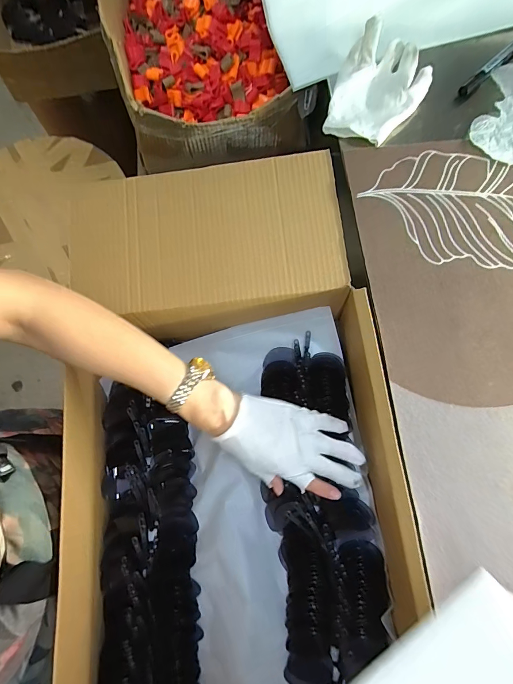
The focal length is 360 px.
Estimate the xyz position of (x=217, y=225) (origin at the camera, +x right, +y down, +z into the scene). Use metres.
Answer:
(-0.048, -0.142, 0.432)

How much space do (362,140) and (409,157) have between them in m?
0.061

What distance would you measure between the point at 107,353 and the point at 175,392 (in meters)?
0.075

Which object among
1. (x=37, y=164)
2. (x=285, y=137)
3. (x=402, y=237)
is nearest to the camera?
(x=402, y=237)

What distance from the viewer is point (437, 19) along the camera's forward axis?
20.91 inches

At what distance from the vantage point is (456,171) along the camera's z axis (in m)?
0.439

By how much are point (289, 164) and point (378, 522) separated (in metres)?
0.422

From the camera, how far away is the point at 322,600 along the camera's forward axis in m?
0.385

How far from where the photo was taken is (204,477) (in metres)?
0.446

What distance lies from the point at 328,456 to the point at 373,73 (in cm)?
50.0

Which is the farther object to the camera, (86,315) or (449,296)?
(449,296)

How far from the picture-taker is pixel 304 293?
1.289ft

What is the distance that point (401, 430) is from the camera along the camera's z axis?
349mm

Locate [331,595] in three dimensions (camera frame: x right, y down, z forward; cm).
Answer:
(8.1, 27.4, 38.5)

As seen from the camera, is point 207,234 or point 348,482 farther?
point 207,234

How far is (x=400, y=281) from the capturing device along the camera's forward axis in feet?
1.299

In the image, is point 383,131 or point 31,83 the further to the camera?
point 31,83

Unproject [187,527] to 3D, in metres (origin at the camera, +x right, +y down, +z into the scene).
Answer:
(-0.082, 0.221, 0.424)

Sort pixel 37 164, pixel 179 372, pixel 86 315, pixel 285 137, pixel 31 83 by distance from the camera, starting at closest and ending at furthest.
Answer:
pixel 86 315 < pixel 179 372 < pixel 285 137 < pixel 31 83 < pixel 37 164

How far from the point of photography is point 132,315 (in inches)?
15.88

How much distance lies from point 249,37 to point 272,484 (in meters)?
0.680

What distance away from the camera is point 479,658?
0.788ft

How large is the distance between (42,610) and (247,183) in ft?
1.567
